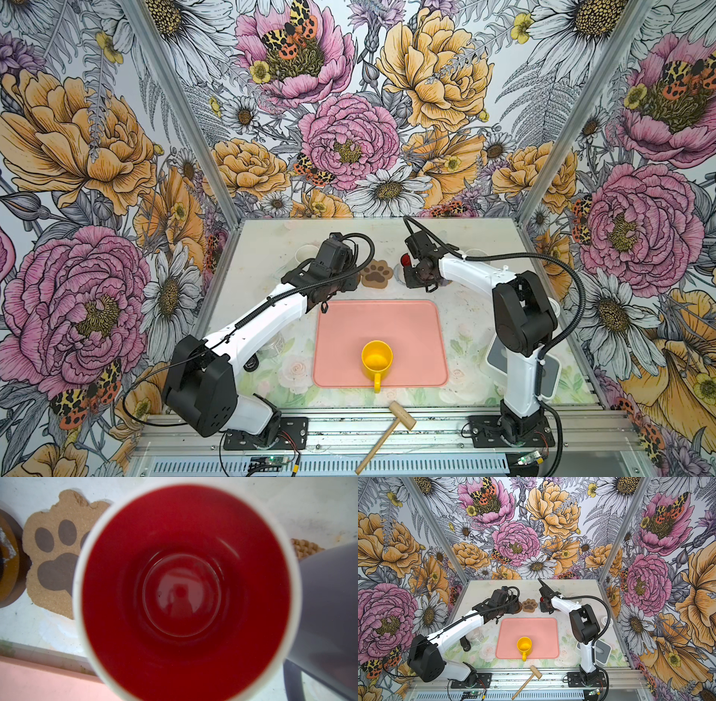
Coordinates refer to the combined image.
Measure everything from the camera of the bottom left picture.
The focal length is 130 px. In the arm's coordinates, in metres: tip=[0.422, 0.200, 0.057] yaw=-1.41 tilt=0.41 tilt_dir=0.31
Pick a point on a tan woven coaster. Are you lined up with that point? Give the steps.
Tan woven coaster: at (306, 549)
Spot straight below the gripper: (179, 641)
Error right in the picture: about 0.125 m
Error up in the picture: about 0.090 m
Picture right, in the arm's axes = (cos(yaw), sin(yaw)) = (cos(-1.41), sin(-1.41)) = (0.160, -0.987)
Picture up, in the arm's axes = (-sin(yaw), cos(yaw)) = (0.987, 0.160)
Move = error right * picture right + error up * picture up = 0.125 * (0.160, -0.987) + 0.090 * (0.987, 0.160) = (0.109, -0.109) m
New position = tip + move = (0.422, 0.200) + (0.109, -0.109) = (0.531, 0.091) m
Length of the move = sqrt(0.109^2 + (-0.109)^2) = 0.154 m
Lined up (within 0.02 m)? 0.154 >= 0.02, so no
